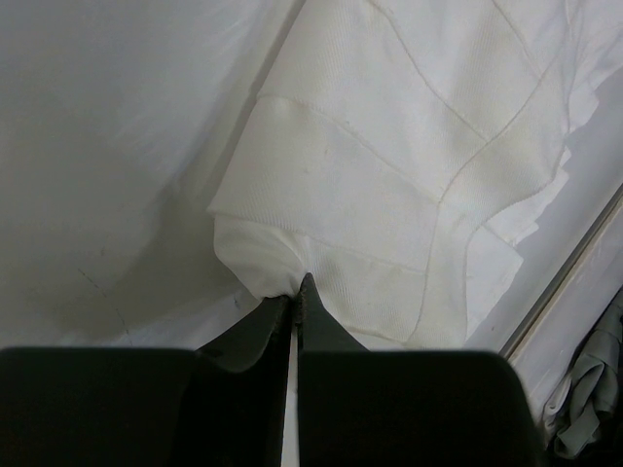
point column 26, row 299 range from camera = 0.108 m
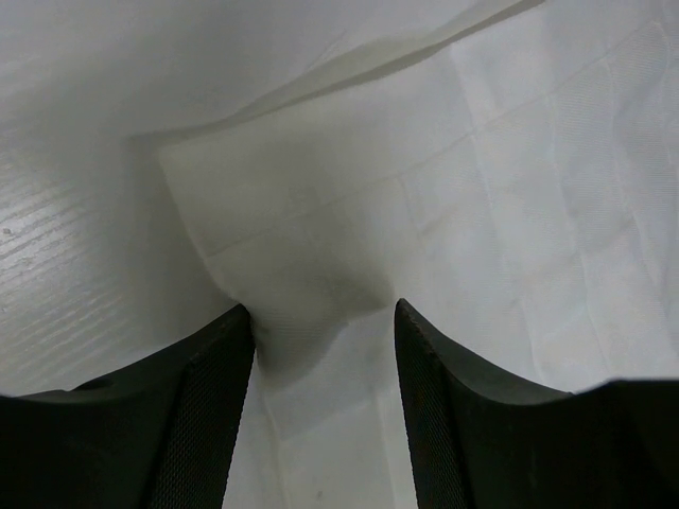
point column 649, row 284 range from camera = 0.231 m
